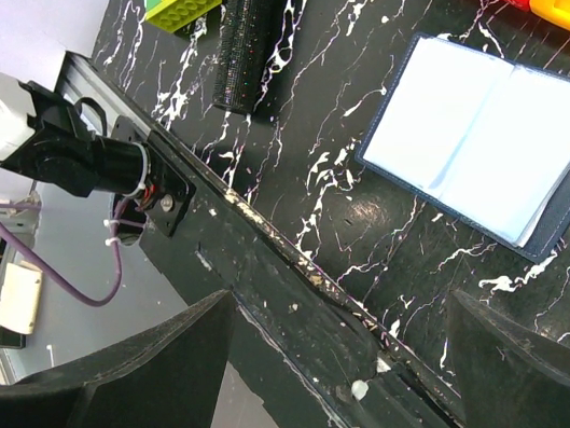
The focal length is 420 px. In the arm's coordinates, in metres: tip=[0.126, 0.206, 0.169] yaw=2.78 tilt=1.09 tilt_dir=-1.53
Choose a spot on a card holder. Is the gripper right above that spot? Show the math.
Card holder: at (554, 216)
Where the gripper would land: (482, 293)
Offset right in the image ≈ 0.047 m
Offset up in the image ≈ 0.046 m
Image right, in the arm's axes = (cos(yaw), sin(yaw)) = (cos(2.78), sin(2.78)) = (-0.935, 0.354)
Image up, in the arm's axes = (-sin(yaw), cos(yaw)) = (-0.354, -0.935)
Move = offset right · image right + offset up · image up = 0.047 · (-0.935, 0.354) + 0.046 · (-0.354, -0.935) = (-0.060, -0.026) m
Goal = tip + move = (0.126, 0.206) + (-0.060, -0.026) = (0.066, 0.180) m
Length of the move = √((-0.060)² + (-0.026)²) = 0.065 m
Lined up (within 0.02 m)? 0.065 ≥ 0.02, so no
